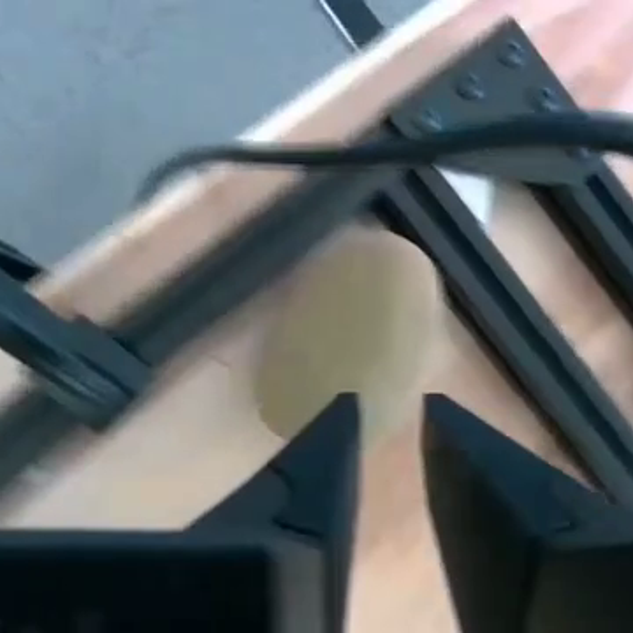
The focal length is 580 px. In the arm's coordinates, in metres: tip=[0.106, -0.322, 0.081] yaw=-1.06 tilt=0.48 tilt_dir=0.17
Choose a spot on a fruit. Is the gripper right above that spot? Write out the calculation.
Fruit: pixel (338, 343)
Where the gripper would land: (323, 394)
Offset right in the picture ≈ 0.000 m
Offset up in the picture ≈ 0.017 m
Picture right, in the arm's axes = (cos(yaw), sin(yaw)) = (cos(-1.06), sin(-1.06)) = (0.489, -0.872)
Picture up, in the arm's axes = (-sin(yaw), cos(yaw)) = (0.872, 0.489)
Move = offset right × picture right + offset up × picture up = 0.000 × (0.489, -0.872) + 0.017 × (0.872, 0.489) = (0.015, 0.008) m
New position = tip + move = (0.106, -0.322) + (0.015, 0.008) = (0.121, -0.314) m
Length of the move = √(0.015² + 0.008²) = 0.017 m
Lined up (within 0.02 m)? 0.017 < 0.02, so yes
